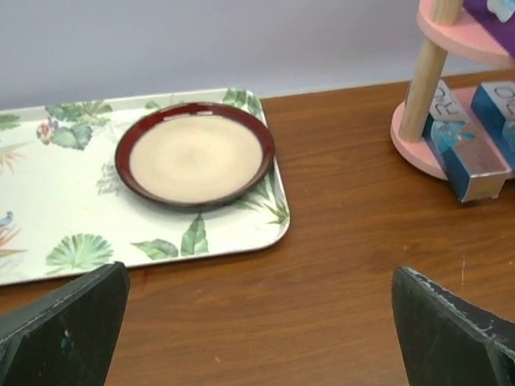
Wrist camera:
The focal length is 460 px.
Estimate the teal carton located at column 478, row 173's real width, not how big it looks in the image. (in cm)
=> Around 6 cm across.
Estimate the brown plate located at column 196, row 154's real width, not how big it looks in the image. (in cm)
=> Around 20 cm across.
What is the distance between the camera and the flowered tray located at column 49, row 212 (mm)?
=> The camera is 543 mm from the flowered tray located at column 49, row 212.
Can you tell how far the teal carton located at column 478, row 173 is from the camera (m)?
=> About 0.51 m from the camera.
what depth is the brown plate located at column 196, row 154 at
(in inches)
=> It's 24 in away.
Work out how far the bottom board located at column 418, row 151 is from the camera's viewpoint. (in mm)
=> Maybe 594 mm.
